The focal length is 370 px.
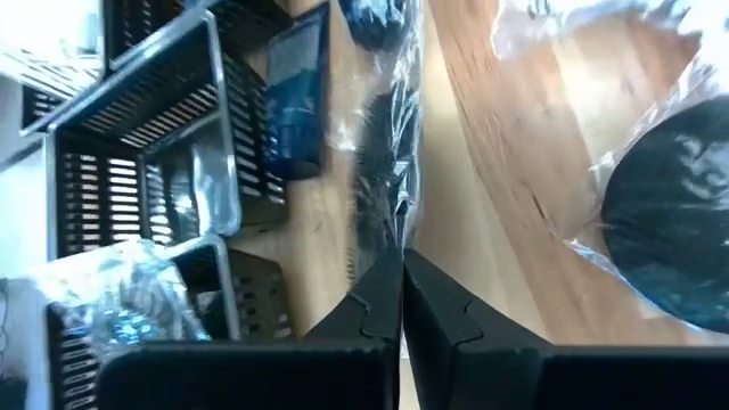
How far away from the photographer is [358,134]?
0.672ft

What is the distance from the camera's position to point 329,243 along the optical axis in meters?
0.21

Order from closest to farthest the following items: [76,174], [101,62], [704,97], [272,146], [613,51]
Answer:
[704,97], [613,51], [272,146], [101,62], [76,174]

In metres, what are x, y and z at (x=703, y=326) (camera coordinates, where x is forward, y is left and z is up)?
(0.128, -0.118, -0.041)

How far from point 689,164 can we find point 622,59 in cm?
5.2

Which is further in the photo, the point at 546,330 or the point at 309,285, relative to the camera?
the point at 309,285

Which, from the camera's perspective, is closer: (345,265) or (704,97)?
(704,97)

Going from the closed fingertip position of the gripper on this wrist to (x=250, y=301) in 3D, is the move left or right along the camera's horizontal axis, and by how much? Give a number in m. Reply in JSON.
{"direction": "left", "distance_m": 0.063}

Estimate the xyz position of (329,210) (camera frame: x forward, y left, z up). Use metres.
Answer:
(0.209, 0.021, -0.001)

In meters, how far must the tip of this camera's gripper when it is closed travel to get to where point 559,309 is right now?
0.09

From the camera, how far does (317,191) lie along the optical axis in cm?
21.3

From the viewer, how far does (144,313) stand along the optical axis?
0.601ft

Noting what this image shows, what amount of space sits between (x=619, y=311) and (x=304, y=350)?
0.509ft

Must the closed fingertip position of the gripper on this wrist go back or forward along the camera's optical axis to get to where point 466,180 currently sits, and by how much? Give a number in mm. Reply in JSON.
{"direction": "forward", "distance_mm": 67}

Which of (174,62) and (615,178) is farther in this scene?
(174,62)

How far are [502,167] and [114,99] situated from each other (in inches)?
9.09

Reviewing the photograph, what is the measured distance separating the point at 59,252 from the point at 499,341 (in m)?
0.27

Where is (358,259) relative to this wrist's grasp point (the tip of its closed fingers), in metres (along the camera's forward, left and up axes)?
(0.088, 0.015, -0.008)

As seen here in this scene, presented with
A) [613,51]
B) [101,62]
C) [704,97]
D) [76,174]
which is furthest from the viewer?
[76,174]

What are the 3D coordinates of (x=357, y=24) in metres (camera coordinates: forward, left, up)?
(0.180, 0.005, 0.090)

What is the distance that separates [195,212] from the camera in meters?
0.25

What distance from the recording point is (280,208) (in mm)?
204

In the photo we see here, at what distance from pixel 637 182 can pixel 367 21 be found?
0.14 m

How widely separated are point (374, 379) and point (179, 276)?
0.17 metres

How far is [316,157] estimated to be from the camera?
19.6cm

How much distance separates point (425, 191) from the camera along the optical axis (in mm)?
185

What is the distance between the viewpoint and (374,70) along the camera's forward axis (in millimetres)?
202
